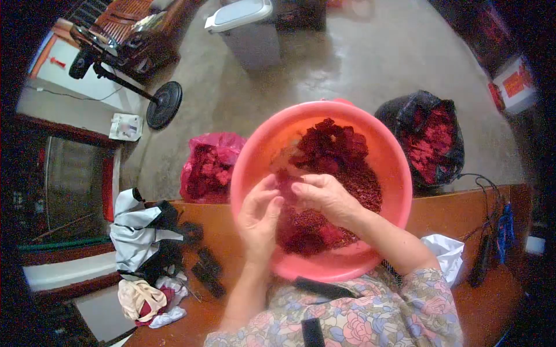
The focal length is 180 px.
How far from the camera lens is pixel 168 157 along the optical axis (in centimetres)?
102.2

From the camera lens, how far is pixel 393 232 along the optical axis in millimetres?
245

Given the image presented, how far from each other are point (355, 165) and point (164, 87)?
4.529ft

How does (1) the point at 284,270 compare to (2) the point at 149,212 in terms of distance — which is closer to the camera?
(1) the point at 284,270

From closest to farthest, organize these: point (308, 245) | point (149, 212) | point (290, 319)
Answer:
point (290, 319) < point (308, 245) < point (149, 212)

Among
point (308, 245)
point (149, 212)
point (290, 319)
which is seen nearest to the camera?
point (290, 319)

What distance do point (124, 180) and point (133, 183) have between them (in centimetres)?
16.1

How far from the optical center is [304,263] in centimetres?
31.9

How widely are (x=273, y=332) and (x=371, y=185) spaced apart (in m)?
0.360

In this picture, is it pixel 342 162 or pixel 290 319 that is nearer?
pixel 290 319

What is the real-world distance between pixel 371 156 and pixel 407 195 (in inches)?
4.71

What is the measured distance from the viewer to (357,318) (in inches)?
6.79

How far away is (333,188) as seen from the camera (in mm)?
278

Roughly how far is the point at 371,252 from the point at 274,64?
107.1cm

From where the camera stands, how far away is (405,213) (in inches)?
11.78

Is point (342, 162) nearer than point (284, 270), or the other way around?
point (284, 270)

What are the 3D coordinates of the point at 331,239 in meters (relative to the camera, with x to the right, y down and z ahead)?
(0.119, 0.143, 0.384)

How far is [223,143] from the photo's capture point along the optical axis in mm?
661

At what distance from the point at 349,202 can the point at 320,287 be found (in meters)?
0.162

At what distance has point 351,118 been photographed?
0.328 meters

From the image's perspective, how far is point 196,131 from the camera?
1002 mm

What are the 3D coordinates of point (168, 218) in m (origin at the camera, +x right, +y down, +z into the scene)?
(-0.413, 0.148, 0.550)

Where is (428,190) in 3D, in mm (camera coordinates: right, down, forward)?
(584, 49, 522)
